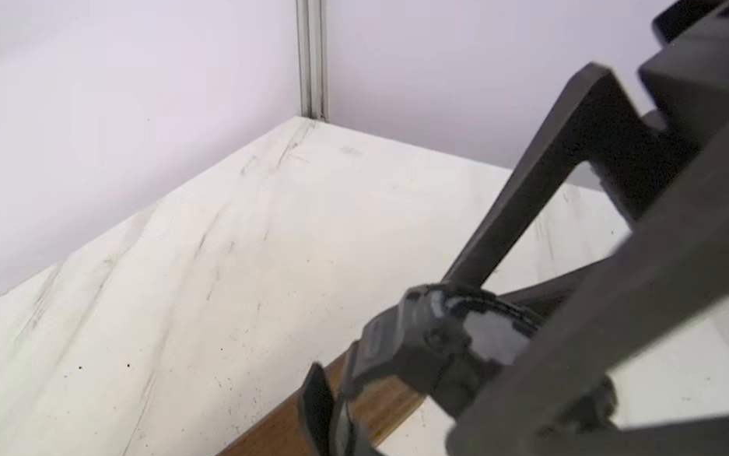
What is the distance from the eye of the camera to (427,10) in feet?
2.41

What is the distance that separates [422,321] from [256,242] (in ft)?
1.46

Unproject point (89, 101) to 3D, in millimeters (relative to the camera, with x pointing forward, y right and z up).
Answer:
(545, -301, 131)

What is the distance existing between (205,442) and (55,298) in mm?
244

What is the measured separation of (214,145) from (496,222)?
62.3 centimetres

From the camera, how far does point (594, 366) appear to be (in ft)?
0.34

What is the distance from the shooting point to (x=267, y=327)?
1.505 ft

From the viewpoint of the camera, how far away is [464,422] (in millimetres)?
125

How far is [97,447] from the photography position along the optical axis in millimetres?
347

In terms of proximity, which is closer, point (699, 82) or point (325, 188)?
point (699, 82)

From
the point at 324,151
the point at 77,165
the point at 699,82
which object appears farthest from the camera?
the point at 324,151

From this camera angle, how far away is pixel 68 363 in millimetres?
410

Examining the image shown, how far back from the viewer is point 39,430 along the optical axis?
0.35 metres

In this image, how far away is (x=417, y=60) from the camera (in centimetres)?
77.0

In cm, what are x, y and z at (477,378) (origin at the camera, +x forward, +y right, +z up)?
(13.0, 2.5, -3.4)

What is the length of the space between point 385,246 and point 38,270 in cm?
38.7

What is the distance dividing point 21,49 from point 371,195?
1.295ft

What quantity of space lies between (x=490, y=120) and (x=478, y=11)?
0.403 feet

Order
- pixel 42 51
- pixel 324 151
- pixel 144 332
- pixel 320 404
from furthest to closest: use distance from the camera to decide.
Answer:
1. pixel 324 151
2. pixel 42 51
3. pixel 144 332
4. pixel 320 404

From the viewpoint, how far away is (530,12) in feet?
2.22

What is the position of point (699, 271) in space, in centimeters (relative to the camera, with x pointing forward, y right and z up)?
(9.4, 4.9, -0.7)

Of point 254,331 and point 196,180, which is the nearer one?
point 254,331

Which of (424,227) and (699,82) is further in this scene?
(424,227)
